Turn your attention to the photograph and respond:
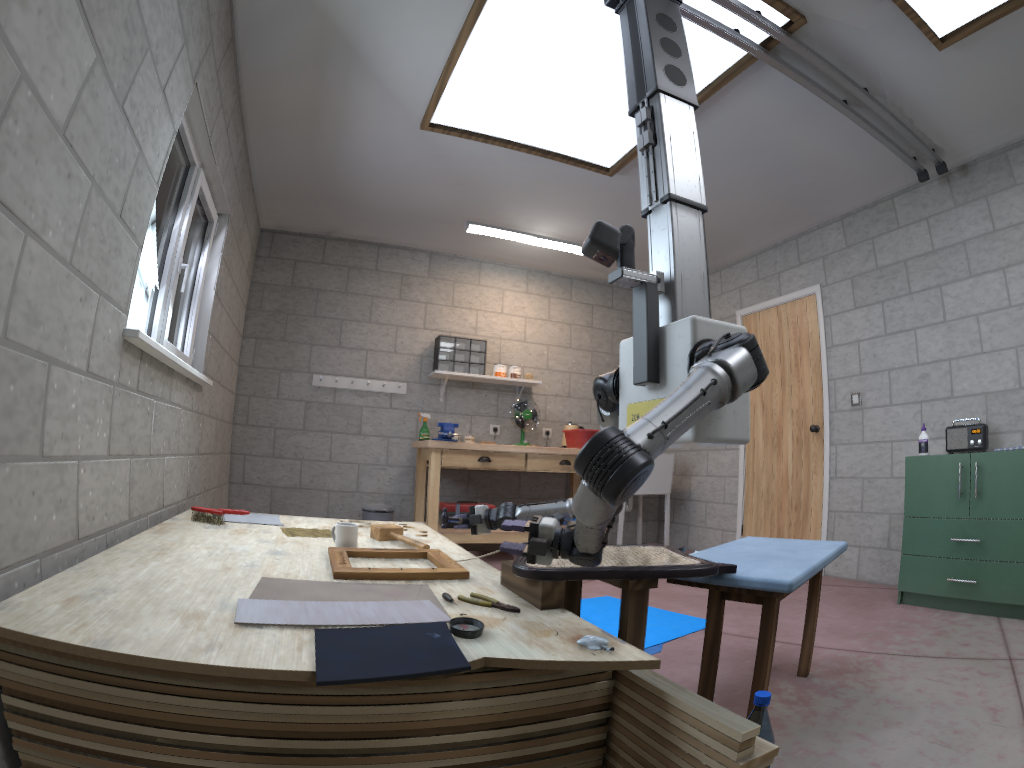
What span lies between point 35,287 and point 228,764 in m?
1.00

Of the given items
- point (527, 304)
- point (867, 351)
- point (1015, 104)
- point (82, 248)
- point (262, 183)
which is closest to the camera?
point (82, 248)

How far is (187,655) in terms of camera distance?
2.063ft

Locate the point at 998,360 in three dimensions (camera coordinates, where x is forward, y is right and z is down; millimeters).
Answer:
(1984, 2652, -128)

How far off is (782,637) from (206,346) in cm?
319.6

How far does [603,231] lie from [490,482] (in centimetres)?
337.1

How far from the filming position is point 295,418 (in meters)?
3.78

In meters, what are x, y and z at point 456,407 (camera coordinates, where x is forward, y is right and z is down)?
(4.265, -0.454, 0.192)

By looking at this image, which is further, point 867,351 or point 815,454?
point 815,454

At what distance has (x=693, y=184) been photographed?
123.8 centimetres

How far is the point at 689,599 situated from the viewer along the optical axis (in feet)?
8.75

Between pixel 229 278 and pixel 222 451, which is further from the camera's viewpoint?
pixel 222 451

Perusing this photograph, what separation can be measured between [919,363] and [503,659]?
9.994 feet

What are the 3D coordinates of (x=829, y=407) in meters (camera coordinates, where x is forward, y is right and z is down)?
(3.140, 2.176, 0.161)

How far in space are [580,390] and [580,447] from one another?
0.83 metres

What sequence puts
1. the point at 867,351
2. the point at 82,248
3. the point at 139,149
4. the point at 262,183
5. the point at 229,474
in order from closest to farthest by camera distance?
the point at 82,248 < the point at 139,149 < the point at 867,351 < the point at 262,183 < the point at 229,474

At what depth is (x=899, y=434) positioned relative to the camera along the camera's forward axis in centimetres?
259.4

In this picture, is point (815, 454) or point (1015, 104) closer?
point (1015, 104)

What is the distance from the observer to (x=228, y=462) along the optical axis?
348.8 centimetres

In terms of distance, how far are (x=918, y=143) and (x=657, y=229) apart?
214.0 cm

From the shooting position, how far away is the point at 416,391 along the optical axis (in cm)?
415.9

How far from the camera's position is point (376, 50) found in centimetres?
196.2

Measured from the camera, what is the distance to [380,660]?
0.74 meters
